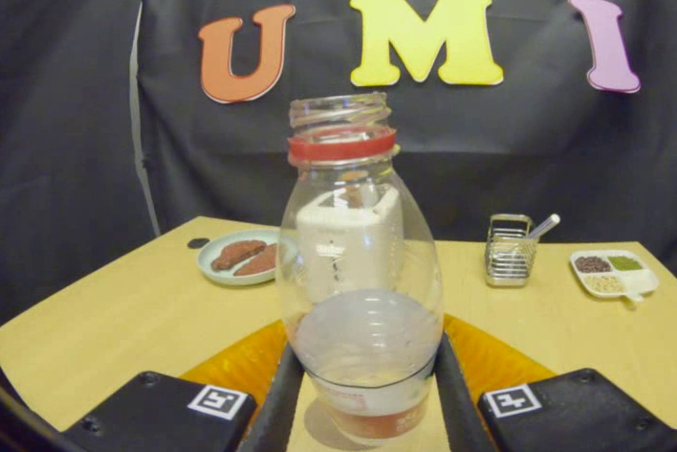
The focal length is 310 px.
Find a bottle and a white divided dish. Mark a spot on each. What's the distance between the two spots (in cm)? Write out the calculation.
Bottle: at (360, 281), depth ~ 9.1 cm
White divided dish: at (610, 283), depth ~ 37.3 cm
Difference across the image ~ 41.5 cm
Depth difference = 37.3 - 9.1 = 28.2 cm
Distance = sqrt(difference across the image**2 + depth difference**2) = sqrt(41.5**2 + 28.2**2) = 50.2 cm
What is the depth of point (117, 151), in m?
0.790
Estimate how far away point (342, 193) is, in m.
0.092
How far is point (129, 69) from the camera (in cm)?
78.2
